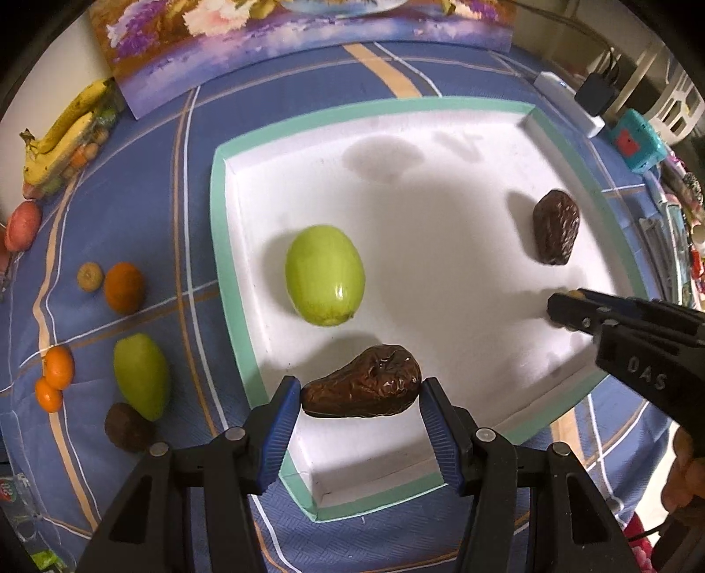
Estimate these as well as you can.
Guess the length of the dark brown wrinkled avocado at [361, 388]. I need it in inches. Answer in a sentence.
End to end, the dark brown wrinkled avocado at [361, 388] spans about 2.0 inches.
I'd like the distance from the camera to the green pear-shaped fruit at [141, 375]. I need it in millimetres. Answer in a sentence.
The camera is separated from the green pear-shaped fruit at [141, 375] by 113 millimetres.
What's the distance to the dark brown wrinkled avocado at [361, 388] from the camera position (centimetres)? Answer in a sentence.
Seen from the camera, the dark brown wrinkled avocado at [361, 388] lies at a depth of 10.7 centimetres.
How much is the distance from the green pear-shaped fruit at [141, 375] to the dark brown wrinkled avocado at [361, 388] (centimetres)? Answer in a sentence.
A straight line from the green pear-shaped fruit at [141, 375] to the dark brown wrinkled avocado at [361, 388] would be 12.2 centimetres long.
